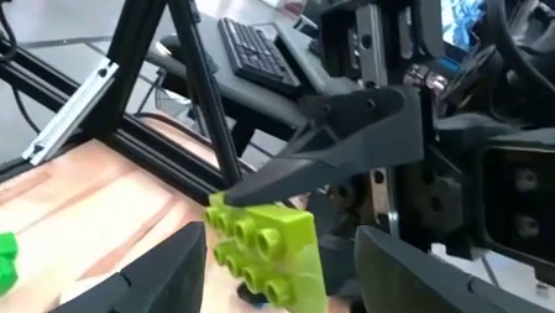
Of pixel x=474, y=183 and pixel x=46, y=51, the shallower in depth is pixel x=474, y=183.
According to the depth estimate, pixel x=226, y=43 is 90.6 cm from the camera.
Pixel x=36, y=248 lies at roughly 33.5 cm from the camera.
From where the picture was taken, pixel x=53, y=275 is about 32.3 cm away.
